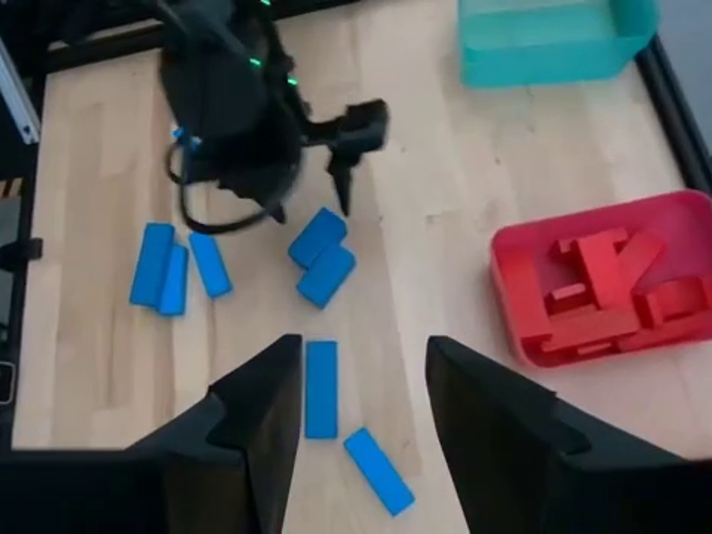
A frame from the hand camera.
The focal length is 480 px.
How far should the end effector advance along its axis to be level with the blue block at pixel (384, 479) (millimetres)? 229 millimetres
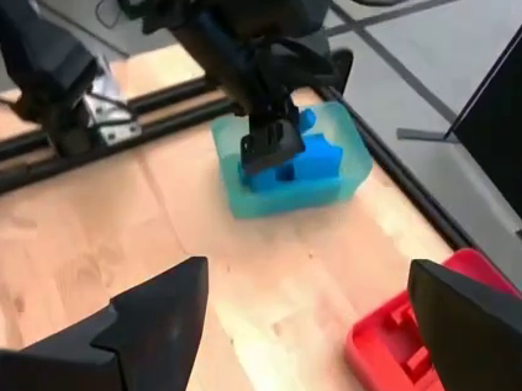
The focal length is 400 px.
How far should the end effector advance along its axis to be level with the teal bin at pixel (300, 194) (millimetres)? 376 millimetres
